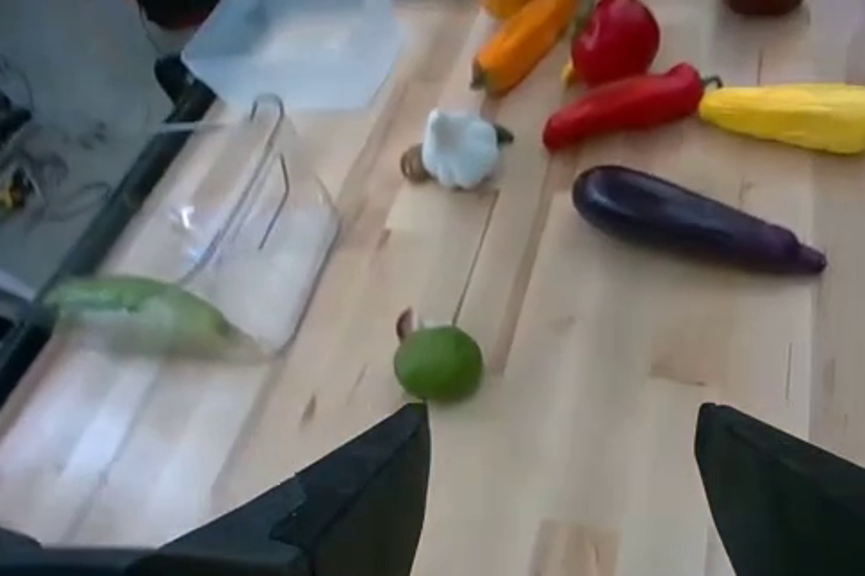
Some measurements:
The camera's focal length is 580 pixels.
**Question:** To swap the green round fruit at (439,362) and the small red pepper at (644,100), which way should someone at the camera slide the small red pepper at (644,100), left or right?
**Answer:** Left.

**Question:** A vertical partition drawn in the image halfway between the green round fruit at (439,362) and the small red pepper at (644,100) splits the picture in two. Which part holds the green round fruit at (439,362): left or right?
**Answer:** Left.

